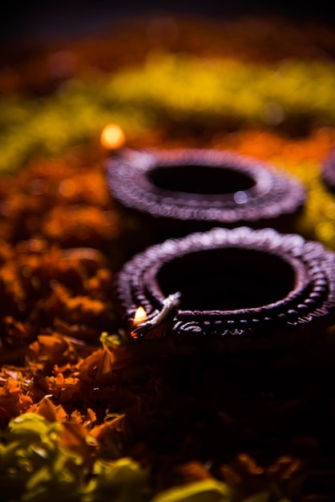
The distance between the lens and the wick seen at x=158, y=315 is 28.3 centimetres.
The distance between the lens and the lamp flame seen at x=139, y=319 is 28.7 centimetres.
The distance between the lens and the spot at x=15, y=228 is 40.6 centimetres.
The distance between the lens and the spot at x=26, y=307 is 34.6 centimetres.
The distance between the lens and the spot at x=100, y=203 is 42.9 centimetres.
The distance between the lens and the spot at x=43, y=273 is 36.0 centimetres.
